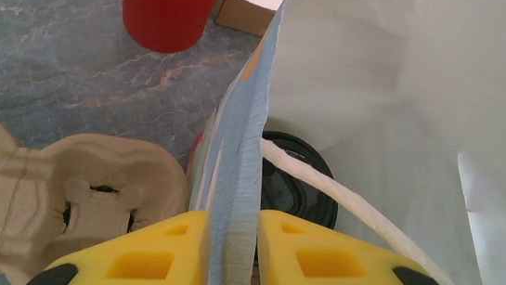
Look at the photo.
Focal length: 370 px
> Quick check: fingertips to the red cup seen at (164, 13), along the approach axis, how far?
roughly 25.8 cm
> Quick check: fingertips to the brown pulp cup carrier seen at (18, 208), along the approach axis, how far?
roughly 9.2 cm
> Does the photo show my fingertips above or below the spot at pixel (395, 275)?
above
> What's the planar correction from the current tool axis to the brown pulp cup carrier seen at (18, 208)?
12.8 cm to the left and 8.3 cm down
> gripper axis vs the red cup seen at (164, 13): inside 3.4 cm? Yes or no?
no
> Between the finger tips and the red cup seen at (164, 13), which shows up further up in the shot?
the red cup seen at (164, 13)
